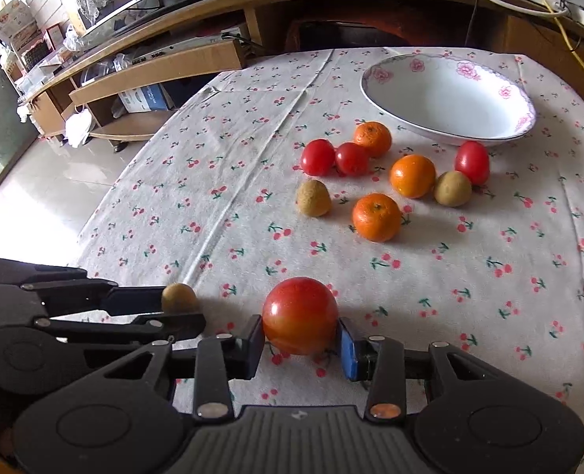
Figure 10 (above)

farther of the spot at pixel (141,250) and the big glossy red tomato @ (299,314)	spot at pixel (141,250)
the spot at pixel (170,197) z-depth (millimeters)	271
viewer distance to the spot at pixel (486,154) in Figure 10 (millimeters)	184
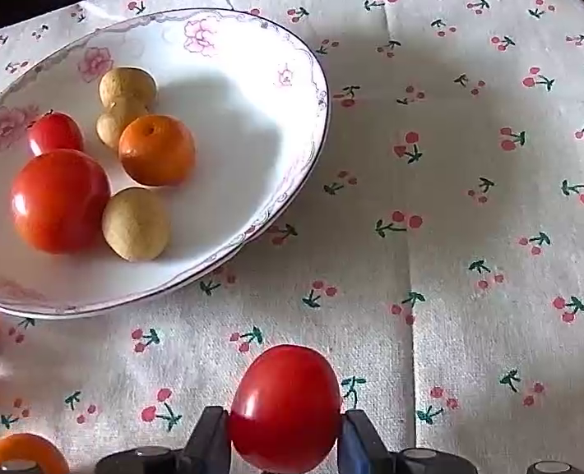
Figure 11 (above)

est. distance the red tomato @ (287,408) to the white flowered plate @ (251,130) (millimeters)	165
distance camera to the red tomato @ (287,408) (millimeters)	137
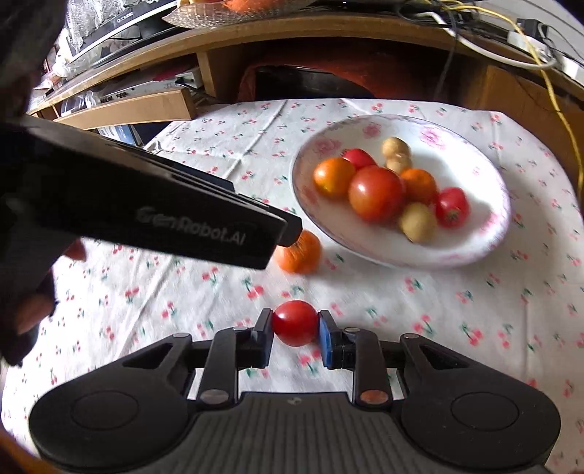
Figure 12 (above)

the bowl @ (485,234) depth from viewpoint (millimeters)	164
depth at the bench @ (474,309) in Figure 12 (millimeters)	159
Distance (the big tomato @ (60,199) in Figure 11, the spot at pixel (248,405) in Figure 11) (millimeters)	130
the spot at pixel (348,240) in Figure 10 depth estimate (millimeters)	202
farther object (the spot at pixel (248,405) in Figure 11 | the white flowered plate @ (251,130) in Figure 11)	white flowered plate @ (251,130) in Figure 11
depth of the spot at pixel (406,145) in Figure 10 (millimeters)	245
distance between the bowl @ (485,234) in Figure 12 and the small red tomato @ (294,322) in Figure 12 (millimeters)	152
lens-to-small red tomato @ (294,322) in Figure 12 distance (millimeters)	134
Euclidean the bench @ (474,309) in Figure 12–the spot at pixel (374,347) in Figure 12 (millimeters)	126
